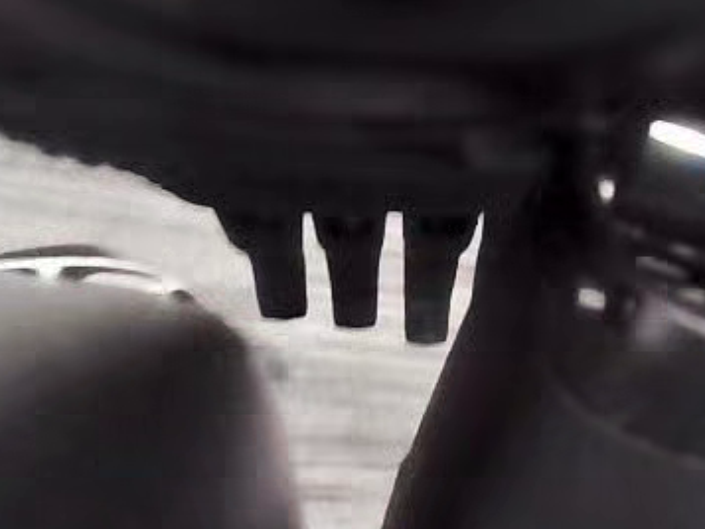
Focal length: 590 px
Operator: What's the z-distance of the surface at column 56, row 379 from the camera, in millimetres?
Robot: Maybe 111 mm.
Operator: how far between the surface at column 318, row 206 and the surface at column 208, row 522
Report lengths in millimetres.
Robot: Looks like 59 mm.
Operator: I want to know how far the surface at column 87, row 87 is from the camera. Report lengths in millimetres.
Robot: It's about 68 mm away.
